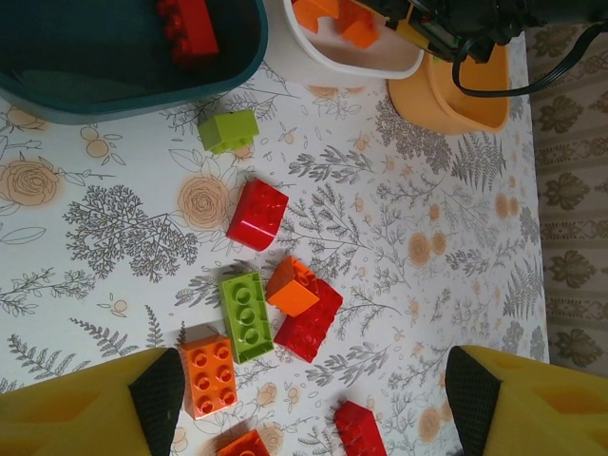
To pick up the small red plastic lego brick near (262, 204), how wide is it across? (in centimeters) Round it. Answer in JSON.

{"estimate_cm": 4}

What size is the green brick near (245, 317) along its longest edge? (in centimeters) Round it. Answer in JSON.

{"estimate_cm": 6}

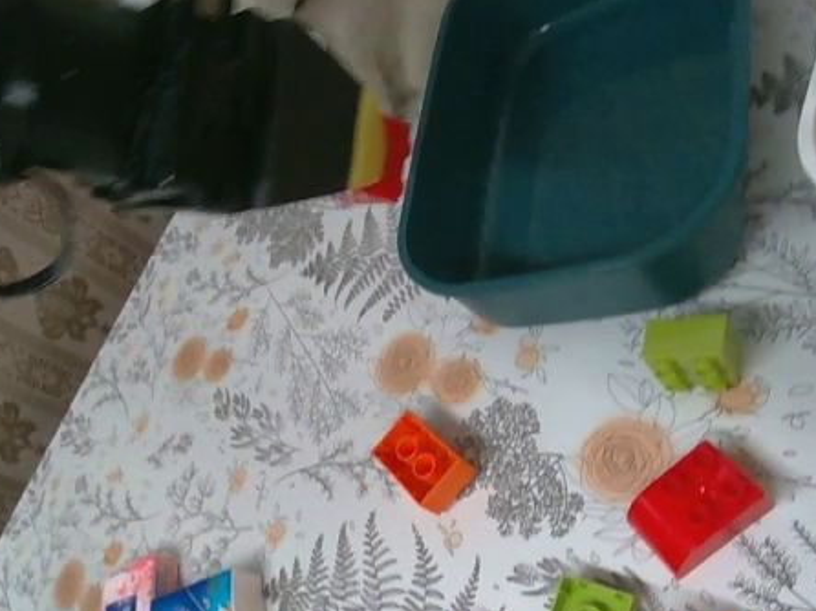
To pick up the red lego near (703, 502), how wide is it across? (in centimeters) Round it. Answer in JSON.

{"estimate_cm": 5}

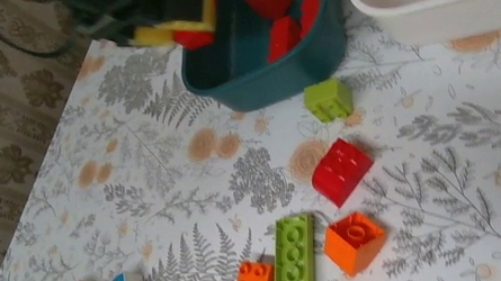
To pick up the light green lego near (328, 98), how wide is it across? (in centimeters) Round it. Answer in JSON.

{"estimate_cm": 4}

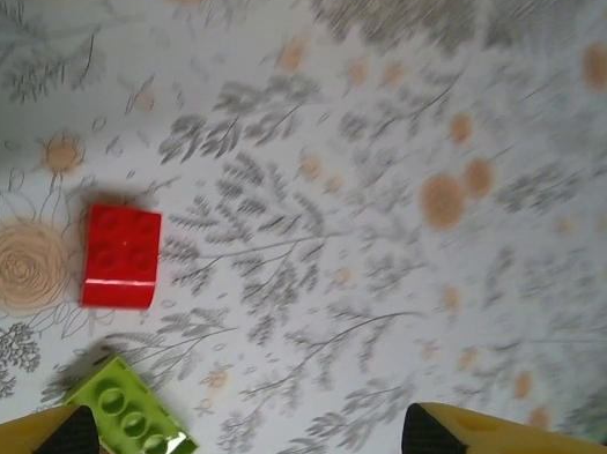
To pick up the red-orange square plastic brick near (123, 233), how wide is it across? (in centimeters) Round it. Answer in JSON.

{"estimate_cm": 3}

